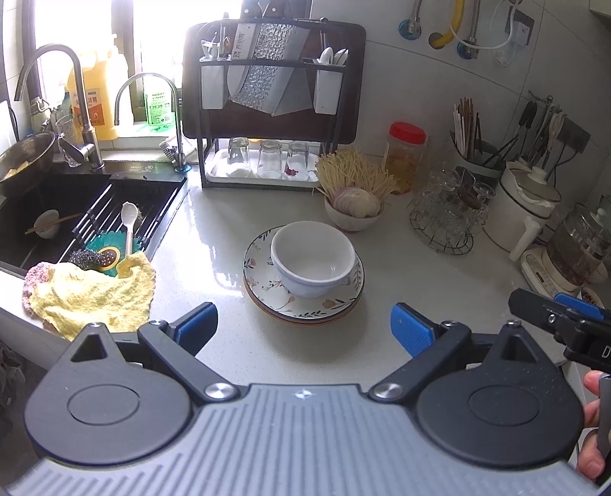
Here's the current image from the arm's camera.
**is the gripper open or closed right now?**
it's open

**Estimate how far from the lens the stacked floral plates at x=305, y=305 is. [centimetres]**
~40.1 centimeters

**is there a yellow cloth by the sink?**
yes, there's a yellow cloth draped at the sink's front edge.

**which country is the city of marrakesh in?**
morocco

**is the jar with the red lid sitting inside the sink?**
no, it's on the counter

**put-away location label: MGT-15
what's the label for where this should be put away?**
MGT-15

